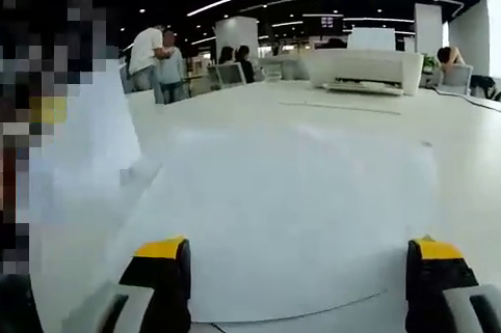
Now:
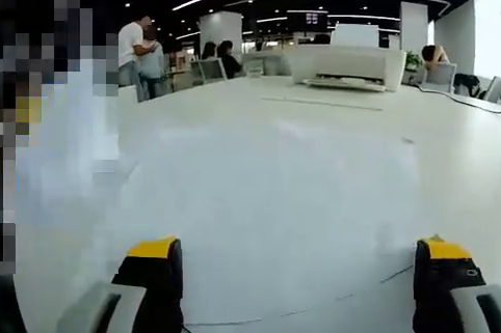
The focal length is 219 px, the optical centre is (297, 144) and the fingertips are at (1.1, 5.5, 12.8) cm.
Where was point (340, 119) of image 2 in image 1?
[359, 123]
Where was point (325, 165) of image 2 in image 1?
[345, 167]
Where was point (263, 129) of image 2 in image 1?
[283, 132]
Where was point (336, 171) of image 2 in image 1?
[356, 173]
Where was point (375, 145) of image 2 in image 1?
[394, 148]
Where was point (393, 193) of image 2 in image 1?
[410, 195]
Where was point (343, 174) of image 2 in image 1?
[363, 176]
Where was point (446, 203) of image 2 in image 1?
[460, 205]
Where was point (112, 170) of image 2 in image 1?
[130, 171]
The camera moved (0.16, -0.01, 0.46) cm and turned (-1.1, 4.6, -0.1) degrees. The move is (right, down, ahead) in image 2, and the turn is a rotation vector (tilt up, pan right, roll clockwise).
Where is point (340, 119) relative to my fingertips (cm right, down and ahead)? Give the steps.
Same point in image 1: (359, 123)
Lens distortion: small
Corrected for the turn = (359, 123) rotated by (1.1, -4.6, 0.1) degrees = (341, 119)
Parallax in x = 341 − 340 = 1 px, too small to triangulate
Estimated depth ≈ 35.8 cm
Right of the camera = (x − centre x) × depth ÷ focal length = (340 − 297) × 35.8 ÷ 219 = 7.0 cm
Down from the camera = (y − centre y) × depth ÷ focal length = (119 − 144) × 35.8 ÷ 219 = -4.1 cm
From the fingertips = (right, down, depth) − fingertips = (7.0, -4.1, 35.8) − (1.1, 5.5, 12.8) = (5.9, -9.6, 23.0) cm
Is that point where the fingertips would close? no
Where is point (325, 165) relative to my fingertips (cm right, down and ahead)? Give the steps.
Same point in image 1: (345, 167)
Lens distortion: small
Corrected for the turn = (345, 167) rotated by (1.1, -4.6, 0.1) degrees = (327, 163)
Parallax in x = 327 − 325 = 2 px, too small to triangulate
Estimated depth ≈ 20.9 cm
Right of the camera = (x − centre x) × depth ÷ focal length = (325 − 297) × 20.9 ÷ 219 = 2.7 cm
Down from the camera = (y − centre y) × depth ÷ focal length = (165 − 144) × 20.9 ÷ 219 = 2.0 cm
From the fingertips = (right, down, depth) − fingertips = (2.7, 2.0, 20.9) − (1.1, 5.5, 12.8) = (1.6, -3.5, 8.1) cm
Is that point where the fingertips would close? no
